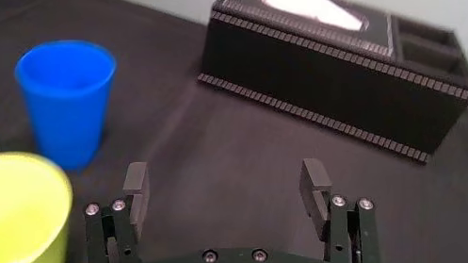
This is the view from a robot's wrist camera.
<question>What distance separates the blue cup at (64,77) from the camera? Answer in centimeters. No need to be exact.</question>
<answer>29</answer>
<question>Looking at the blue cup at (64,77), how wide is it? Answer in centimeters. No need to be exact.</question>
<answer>6</answer>
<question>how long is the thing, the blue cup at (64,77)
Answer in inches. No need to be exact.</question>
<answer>3</answer>
